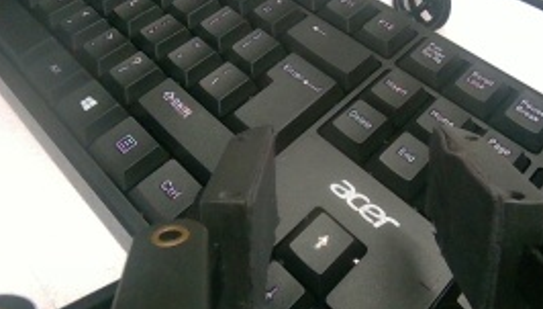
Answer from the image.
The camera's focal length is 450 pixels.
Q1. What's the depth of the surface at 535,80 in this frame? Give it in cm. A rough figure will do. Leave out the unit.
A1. 17

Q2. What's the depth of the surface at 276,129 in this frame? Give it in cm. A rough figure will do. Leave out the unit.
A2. 14

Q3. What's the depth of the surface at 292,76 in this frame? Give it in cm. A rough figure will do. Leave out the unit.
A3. 15

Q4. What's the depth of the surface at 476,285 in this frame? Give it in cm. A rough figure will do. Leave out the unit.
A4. 8

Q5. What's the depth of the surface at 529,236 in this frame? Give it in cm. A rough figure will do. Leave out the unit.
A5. 7

